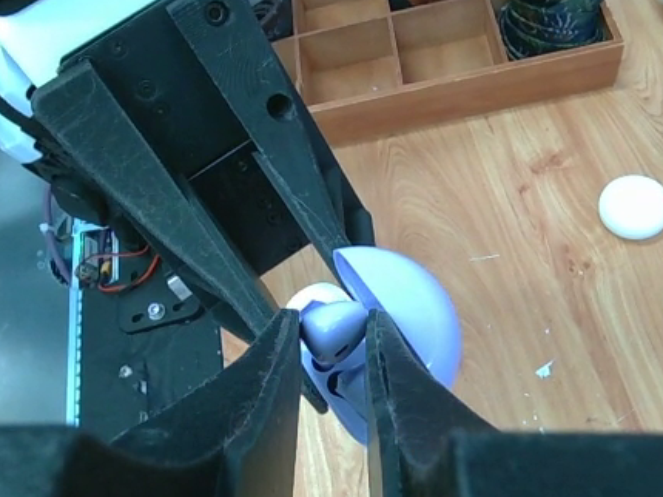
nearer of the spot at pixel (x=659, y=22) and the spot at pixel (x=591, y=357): spot at pixel (x=591, y=357)
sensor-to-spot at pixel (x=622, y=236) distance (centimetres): 42.3
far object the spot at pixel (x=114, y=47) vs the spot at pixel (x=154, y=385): spot at pixel (x=154, y=385)
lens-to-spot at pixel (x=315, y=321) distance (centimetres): 14.1
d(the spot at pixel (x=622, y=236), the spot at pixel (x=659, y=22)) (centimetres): 21.7
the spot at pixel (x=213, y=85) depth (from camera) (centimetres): 19.7
